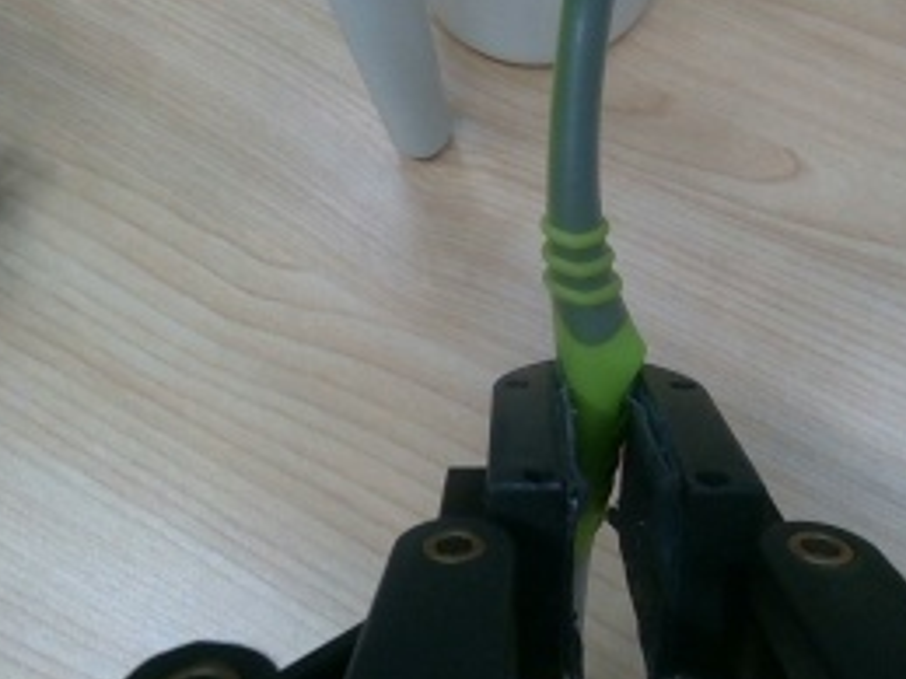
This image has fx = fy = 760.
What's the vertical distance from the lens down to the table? 7.6 inches
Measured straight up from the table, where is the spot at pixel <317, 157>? 0.0 inches
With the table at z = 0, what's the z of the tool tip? 3.2 inches
